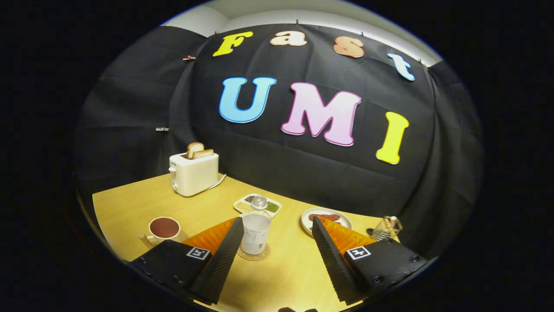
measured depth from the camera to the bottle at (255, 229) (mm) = 233
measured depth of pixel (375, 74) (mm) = 469
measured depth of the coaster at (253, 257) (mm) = 260
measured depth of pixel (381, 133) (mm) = 528
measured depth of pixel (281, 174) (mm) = 688
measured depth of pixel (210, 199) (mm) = 502
